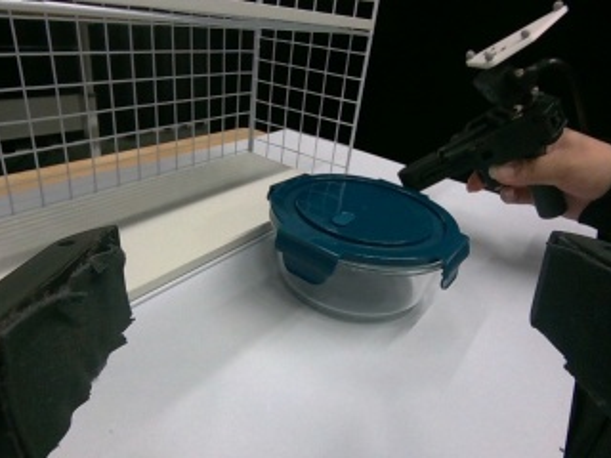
Compute the depth of the container at [363, 241] in camera coordinates. [centimeters] Answer in a sentence.
The distance between the lens and the container at [363, 241] is 28.8cm.

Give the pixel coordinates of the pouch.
I don't see any pouch in this image.

Report the depth value at point [136, 416]. [centimeters] Answer in a sentence.
The depth at point [136, 416] is 21.7cm.

